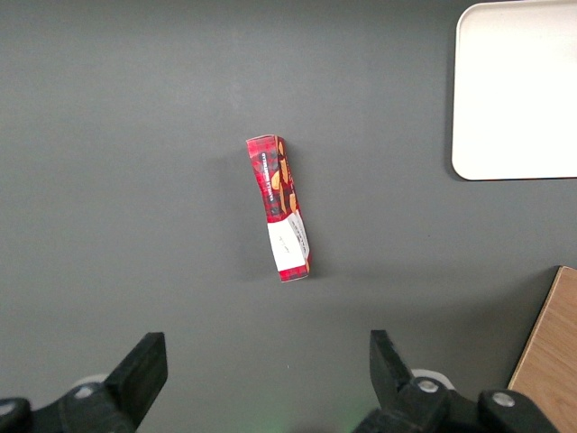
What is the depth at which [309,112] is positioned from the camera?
57.3cm

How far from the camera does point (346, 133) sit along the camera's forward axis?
0.575 metres

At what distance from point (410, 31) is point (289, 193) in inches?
12.48

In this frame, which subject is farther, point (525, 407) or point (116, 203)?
point (116, 203)

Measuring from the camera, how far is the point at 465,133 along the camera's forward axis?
1.835ft

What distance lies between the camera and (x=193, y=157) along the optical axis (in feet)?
1.950

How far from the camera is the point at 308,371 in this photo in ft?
2.100

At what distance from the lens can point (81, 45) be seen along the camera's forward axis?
1.887 ft

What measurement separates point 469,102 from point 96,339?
777mm

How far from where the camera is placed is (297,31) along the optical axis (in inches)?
21.82

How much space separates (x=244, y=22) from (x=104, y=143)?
312 millimetres

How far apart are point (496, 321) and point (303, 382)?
1.179 ft

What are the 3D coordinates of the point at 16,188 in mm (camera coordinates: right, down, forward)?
(-488, -59, 618)

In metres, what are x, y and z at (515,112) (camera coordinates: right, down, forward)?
(0.356, -0.173, 0.551)

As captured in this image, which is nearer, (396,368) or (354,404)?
(396,368)

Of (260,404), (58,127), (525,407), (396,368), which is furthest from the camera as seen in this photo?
(260,404)

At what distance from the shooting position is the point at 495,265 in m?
0.592

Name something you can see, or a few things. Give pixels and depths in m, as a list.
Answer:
- flat cream-beige tray (514, 89): 0.546 m
